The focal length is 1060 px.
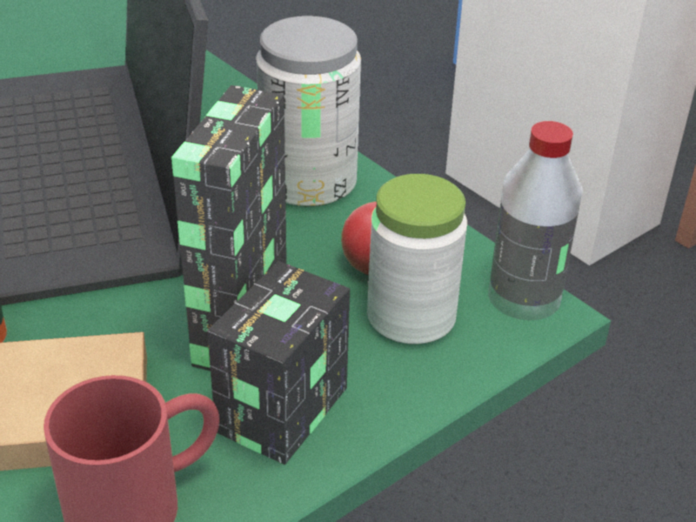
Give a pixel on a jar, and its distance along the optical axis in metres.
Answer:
(314, 104), 0.873 metres

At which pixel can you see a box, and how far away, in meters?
(230, 206), 0.677 meters

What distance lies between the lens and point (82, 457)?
26.67 inches

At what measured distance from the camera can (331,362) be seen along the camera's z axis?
724mm

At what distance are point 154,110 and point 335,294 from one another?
32.3 centimetres

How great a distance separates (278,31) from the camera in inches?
34.98

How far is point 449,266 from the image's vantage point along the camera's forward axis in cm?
76.3

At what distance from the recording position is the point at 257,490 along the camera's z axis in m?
0.69

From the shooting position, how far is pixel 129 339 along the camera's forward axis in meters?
0.77

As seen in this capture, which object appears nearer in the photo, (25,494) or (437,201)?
(25,494)

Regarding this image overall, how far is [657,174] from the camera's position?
209.4cm

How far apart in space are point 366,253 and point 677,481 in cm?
104.7

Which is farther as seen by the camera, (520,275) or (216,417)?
(520,275)

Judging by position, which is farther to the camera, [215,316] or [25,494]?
[215,316]

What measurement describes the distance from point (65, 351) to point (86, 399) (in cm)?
11.0

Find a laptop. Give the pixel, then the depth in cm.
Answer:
[100,161], 97.1 cm

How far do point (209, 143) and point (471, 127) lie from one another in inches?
62.71

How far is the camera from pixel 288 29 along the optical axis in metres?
0.89

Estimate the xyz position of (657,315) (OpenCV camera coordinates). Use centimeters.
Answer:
(58.4, 10.3, 199.3)

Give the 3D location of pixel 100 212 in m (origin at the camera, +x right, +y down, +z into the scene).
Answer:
(-0.213, -0.042, 0.909)
